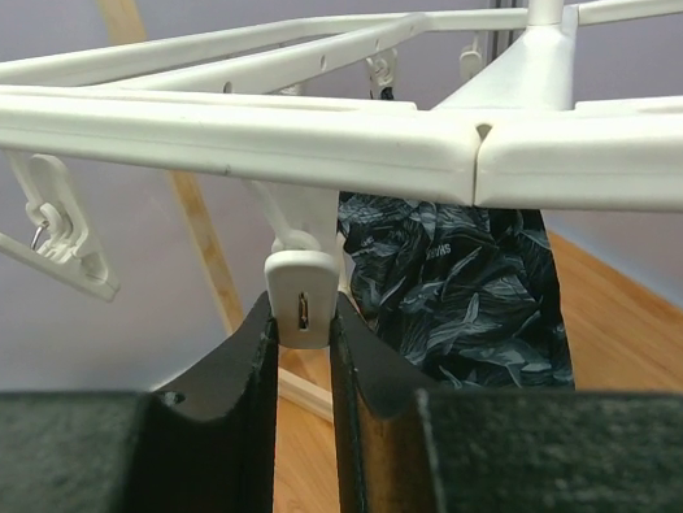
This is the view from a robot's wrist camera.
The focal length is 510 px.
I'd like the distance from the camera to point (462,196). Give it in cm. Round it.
8 centimetres
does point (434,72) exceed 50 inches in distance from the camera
No
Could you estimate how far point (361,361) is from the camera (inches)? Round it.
4 inches
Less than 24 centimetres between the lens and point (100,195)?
No
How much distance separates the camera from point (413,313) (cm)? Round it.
43 centimetres
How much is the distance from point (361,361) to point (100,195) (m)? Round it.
0.52 metres
